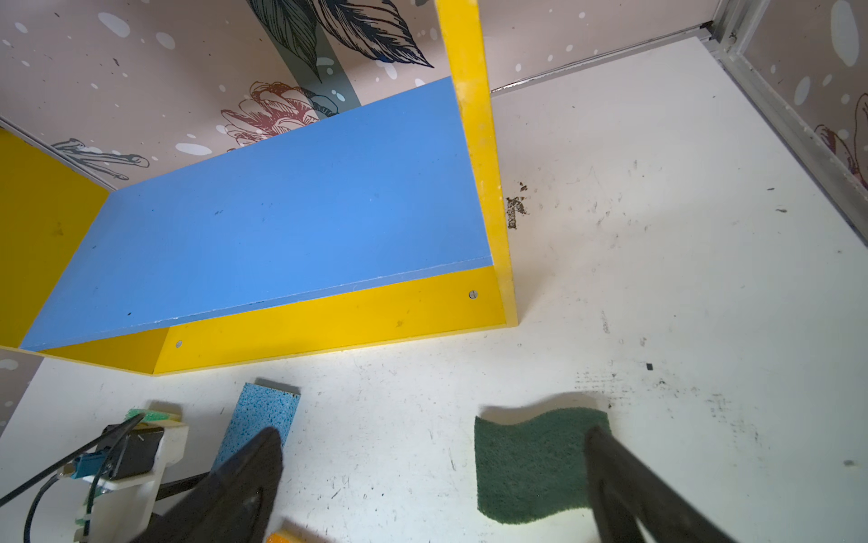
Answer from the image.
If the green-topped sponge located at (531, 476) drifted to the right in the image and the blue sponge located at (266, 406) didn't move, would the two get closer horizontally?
no
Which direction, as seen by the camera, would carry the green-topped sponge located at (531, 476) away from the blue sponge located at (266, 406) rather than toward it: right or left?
right
